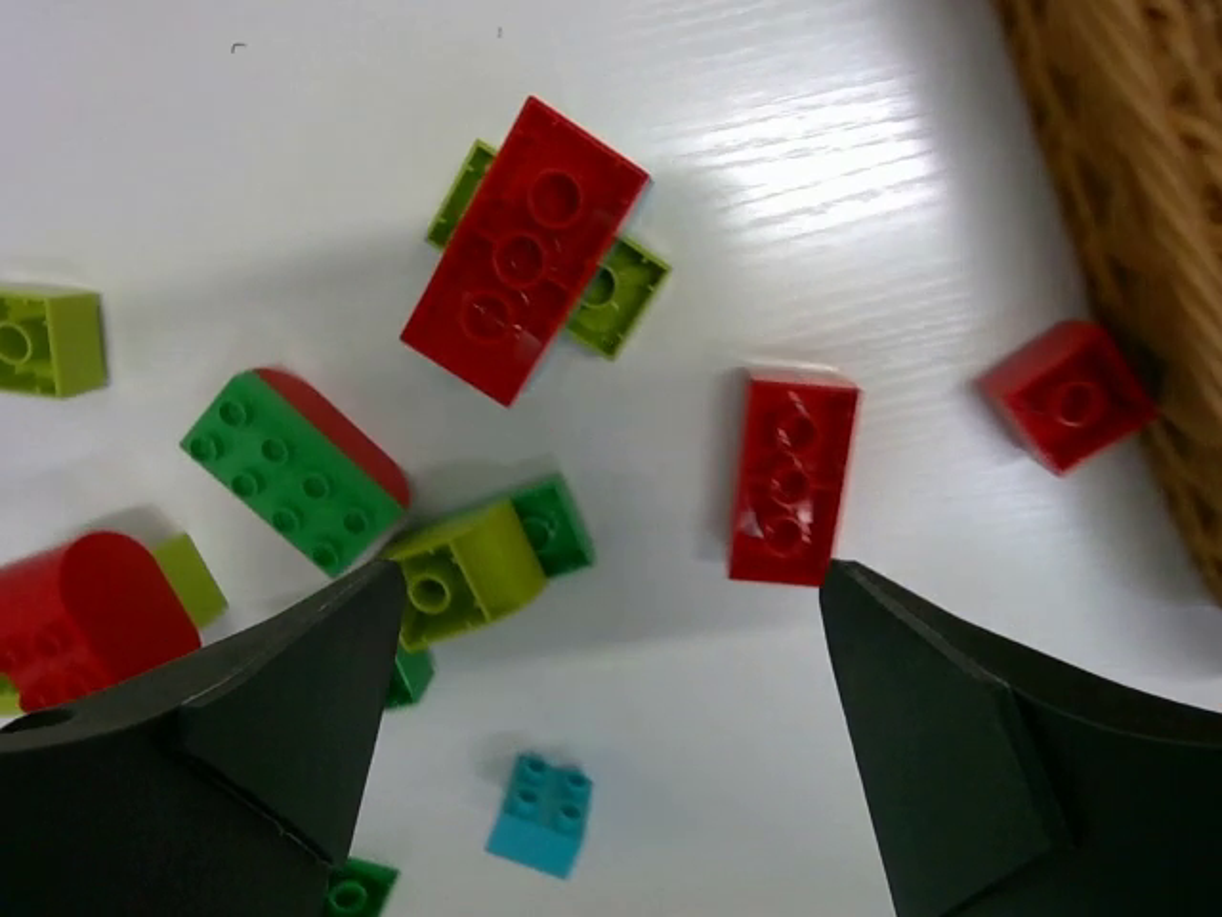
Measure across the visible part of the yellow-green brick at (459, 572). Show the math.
Actual size ~ 3.5 cm
Opposite edges: (441, 522), (479, 626)
Size in the image = sqrt((479 - 441)**2 + (626 - 522)**2) = 111 px
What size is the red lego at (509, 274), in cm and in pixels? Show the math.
Actual size ~ 6.3 cm
Opposite edges: (454, 372), (589, 136)
Size in the image = sqrt((589 - 454)**2 + (372 - 136)**2) = 272 px
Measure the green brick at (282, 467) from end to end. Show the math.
Actual size ~ 6.2 cm
Opposite edges: (213, 405), (369, 546)
Size in the image = sqrt((369 - 213)**2 + (546 - 405)**2) = 210 px
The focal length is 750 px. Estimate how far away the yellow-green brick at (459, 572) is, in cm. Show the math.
Distance from the camera = focal length * actual size / size in the image = 750 * 3.5 / 111 = 23.6 cm
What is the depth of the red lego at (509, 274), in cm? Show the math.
Distance from the camera = focal length * actual size / size in the image = 750 * 6.3 / 272 = 17.4 cm
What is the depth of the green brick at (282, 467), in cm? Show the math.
Distance from the camera = focal length * actual size / size in the image = 750 * 6.2 / 210 = 22.1 cm
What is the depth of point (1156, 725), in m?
0.068
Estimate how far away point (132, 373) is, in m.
0.252
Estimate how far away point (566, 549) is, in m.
0.249
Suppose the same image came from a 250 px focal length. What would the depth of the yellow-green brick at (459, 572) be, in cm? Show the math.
Distance from the camera = focal length * actual size / size in the image = 250 * 3.5 / 111 = 7.9 cm
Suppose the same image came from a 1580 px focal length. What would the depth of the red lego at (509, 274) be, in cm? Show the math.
Distance from the camera = focal length * actual size / size in the image = 1580 * 6.3 / 272 = 36.6 cm
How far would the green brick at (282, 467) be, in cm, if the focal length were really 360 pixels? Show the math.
Distance from the camera = focal length * actual size / size in the image = 360 * 6.2 / 210 = 10.6 cm
